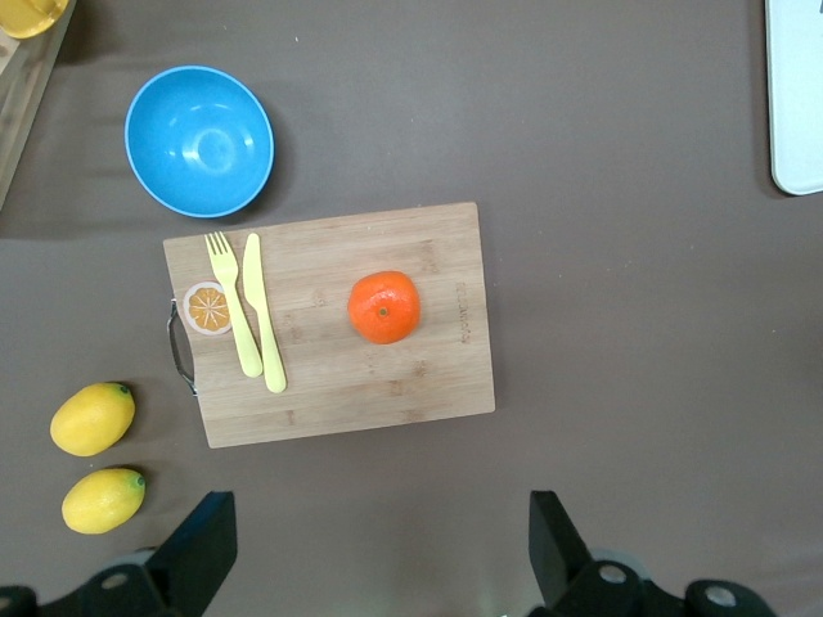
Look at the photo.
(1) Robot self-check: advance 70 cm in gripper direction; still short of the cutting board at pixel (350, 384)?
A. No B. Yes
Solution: A.
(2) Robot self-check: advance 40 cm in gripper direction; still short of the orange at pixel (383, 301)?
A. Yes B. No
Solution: B.
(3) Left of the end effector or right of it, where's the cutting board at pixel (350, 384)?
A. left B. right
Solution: A.
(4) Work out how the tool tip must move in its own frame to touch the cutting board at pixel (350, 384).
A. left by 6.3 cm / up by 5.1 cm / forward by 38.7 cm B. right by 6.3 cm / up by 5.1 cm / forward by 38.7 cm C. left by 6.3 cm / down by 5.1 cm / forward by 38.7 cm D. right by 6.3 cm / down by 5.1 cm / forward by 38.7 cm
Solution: C.
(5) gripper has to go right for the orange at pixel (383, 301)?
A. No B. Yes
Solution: A.
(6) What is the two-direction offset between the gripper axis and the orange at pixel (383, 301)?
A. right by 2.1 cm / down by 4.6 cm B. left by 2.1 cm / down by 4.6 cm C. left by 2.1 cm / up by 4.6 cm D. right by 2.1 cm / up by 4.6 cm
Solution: C.
